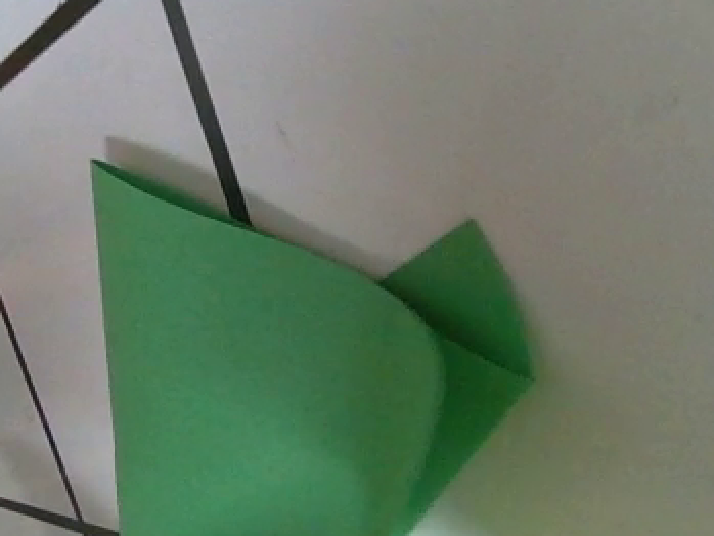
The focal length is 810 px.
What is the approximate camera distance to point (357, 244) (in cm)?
9.8

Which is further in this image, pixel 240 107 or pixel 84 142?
pixel 84 142

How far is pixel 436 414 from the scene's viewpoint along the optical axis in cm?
9.3

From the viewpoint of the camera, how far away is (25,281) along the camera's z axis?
16.9 cm

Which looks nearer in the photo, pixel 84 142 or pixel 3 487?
pixel 84 142

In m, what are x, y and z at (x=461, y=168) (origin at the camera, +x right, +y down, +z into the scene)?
(0.010, -0.010, 0.085)

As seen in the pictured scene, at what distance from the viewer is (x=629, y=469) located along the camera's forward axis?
82 mm

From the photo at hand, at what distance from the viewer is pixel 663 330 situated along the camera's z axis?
0.247 feet

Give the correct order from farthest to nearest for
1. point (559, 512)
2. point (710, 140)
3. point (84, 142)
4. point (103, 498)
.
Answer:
point (103, 498) → point (84, 142) → point (559, 512) → point (710, 140)

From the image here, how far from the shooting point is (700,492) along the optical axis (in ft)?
0.253

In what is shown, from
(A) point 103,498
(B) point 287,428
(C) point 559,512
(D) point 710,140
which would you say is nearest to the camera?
(D) point 710,140

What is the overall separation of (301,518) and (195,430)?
0.024 meters

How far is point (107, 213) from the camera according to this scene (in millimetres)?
130

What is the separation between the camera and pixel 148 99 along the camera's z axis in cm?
11.8

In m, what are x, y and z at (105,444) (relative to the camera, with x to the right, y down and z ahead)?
(-0.053, 0.038, 0.165)

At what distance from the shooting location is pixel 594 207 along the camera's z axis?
0.077m

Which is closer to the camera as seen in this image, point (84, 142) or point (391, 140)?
point (391, 140)

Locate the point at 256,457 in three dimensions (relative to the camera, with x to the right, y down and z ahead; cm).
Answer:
(-1.5, 2.7, 11.5)

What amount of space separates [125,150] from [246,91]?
0.032 meters

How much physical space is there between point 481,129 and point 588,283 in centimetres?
1.8

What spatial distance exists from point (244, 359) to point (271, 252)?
1.7 centimetres
